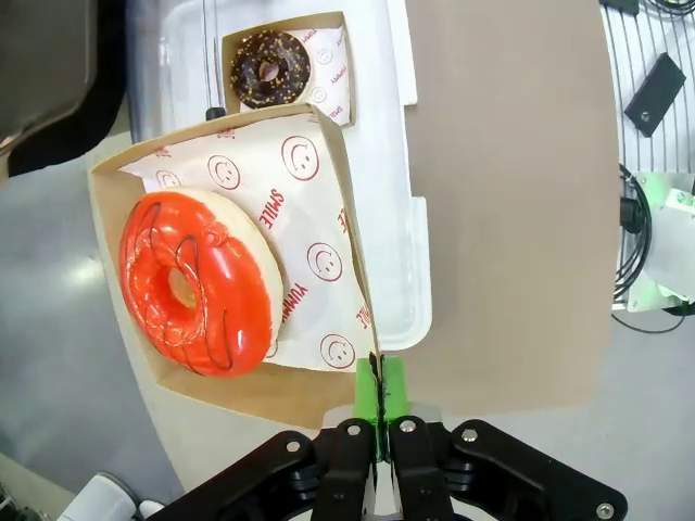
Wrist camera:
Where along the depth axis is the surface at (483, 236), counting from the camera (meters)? Looks like 0.439 m.
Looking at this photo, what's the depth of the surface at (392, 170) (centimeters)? 41.7 cm or so.
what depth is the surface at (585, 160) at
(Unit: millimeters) That's 410 mm.
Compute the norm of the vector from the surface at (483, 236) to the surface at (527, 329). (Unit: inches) It's about 5.6 in.
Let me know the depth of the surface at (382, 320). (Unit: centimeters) Approximately 46.5 cm.
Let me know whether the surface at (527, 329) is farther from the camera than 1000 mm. no
